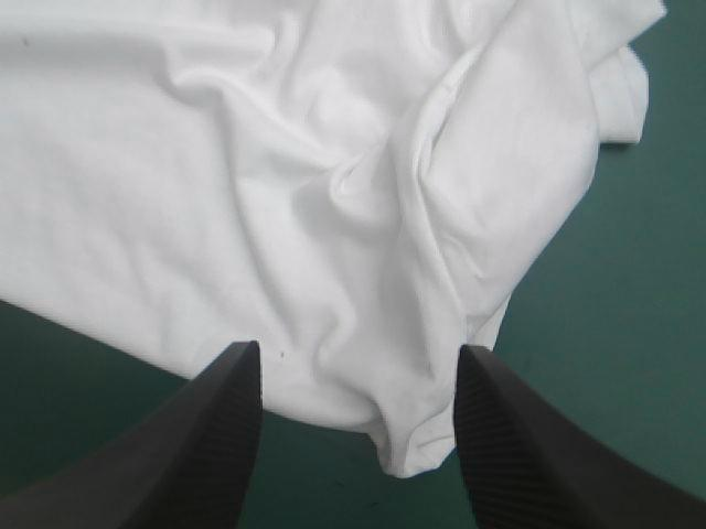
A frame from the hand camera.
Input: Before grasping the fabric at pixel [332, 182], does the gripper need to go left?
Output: yes
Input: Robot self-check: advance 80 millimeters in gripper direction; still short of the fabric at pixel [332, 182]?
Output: yes
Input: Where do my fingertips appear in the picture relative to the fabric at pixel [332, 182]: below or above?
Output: below
